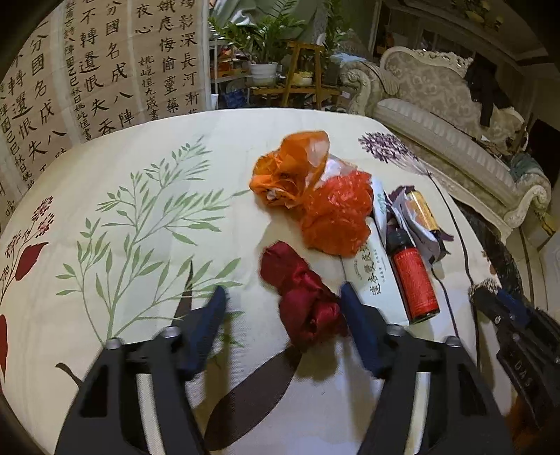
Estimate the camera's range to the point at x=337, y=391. The image puts the point at x=337, y=391 at a depth of 96mm.
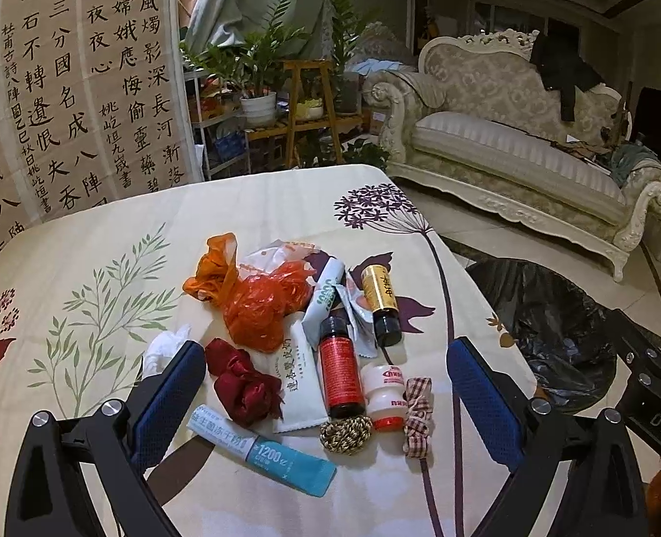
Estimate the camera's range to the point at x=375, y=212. The image puts the point at x=375, y=212 at a depth of 357mm.
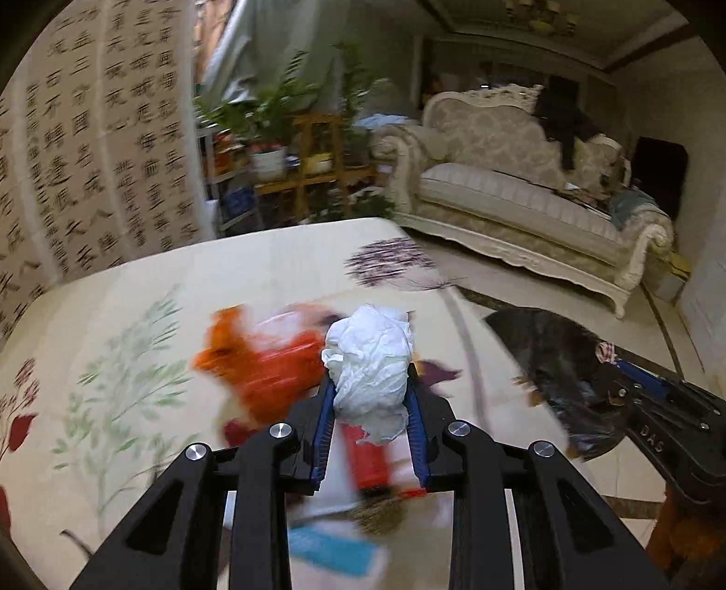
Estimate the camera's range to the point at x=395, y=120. The image puts the point at x=395, y=120 at a depth of 2276mm.
